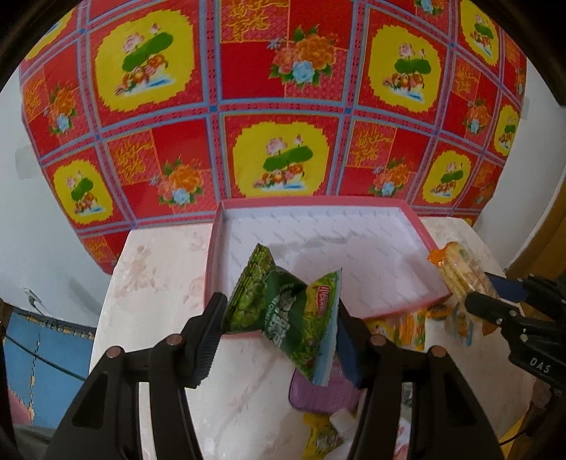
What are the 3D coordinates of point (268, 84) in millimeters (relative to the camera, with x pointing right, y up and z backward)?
(-6, 159, -178)

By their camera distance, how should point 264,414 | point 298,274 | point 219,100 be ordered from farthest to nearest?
point 298,274 > point 219,100 > point 264,414

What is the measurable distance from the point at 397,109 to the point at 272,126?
0.525 feet

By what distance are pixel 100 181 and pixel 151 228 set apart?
10.7cm

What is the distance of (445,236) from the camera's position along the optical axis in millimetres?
290

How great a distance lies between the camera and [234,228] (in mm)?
284

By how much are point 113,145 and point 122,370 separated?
0.25 meters

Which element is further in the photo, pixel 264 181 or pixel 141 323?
pixel 264 181

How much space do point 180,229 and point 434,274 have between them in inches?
14.26

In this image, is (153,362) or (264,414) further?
(264,414)

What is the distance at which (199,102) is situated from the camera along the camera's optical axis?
0.593ft

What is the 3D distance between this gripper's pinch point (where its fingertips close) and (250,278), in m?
0.03

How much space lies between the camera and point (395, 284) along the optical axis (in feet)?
0.75

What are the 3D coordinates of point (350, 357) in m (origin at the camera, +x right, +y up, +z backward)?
(0.031, -0.047, -0.074)

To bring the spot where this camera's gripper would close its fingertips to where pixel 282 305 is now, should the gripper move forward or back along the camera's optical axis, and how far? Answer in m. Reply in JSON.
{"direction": "back", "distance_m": 0.033}

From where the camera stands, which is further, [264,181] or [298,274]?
[264,181]

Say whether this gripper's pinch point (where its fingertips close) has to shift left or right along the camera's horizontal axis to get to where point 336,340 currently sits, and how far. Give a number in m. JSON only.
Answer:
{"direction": "right", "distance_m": 0.029}

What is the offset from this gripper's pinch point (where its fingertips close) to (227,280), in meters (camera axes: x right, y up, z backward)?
(-0.050, -0.008, -0.098)

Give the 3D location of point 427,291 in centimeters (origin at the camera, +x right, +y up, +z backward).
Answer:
(19.4, -6.4, -21.9)

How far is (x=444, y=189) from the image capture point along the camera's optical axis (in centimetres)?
29.1

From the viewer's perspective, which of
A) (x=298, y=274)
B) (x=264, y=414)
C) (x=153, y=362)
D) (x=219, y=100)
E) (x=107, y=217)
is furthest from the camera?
(x=107, y=217)

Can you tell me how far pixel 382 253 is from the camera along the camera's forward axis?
26.1 centimetres

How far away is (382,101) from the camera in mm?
193

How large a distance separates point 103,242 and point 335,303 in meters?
0.38

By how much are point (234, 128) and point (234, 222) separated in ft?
0.42

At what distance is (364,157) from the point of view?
25.1 cm

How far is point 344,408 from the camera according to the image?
12.4 cm
